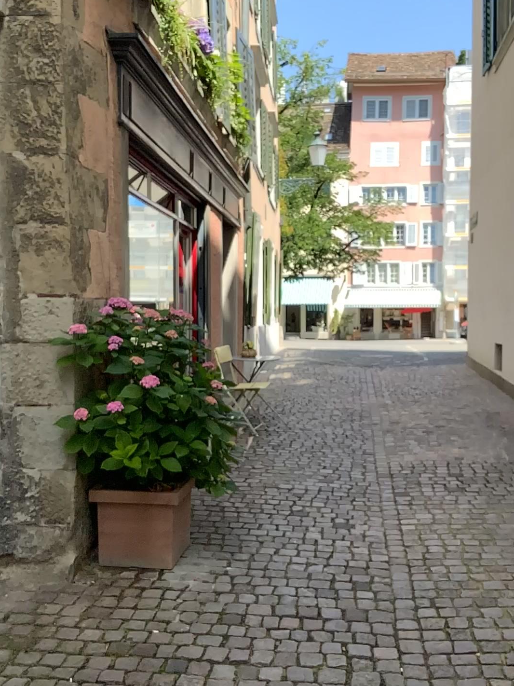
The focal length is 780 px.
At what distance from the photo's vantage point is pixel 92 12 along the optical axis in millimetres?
3996

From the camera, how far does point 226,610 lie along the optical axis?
338 cm

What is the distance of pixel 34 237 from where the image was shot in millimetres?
3656

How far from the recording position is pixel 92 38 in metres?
3.96

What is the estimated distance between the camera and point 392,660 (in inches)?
116

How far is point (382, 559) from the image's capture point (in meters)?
3.98

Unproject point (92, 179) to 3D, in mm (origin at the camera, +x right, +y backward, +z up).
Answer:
(-828, -3967, 824)

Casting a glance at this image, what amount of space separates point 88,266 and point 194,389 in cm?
81

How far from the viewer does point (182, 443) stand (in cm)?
385

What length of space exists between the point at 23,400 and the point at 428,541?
88.6 inches

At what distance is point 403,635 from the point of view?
3144 millimetres

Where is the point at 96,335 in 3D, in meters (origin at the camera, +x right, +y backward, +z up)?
(-0.77, -3.75, 0.04)

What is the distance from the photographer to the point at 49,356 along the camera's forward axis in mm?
3701

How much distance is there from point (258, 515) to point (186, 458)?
36.0 inches

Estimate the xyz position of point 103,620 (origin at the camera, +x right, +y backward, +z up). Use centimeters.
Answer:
(-64, -327, -116)
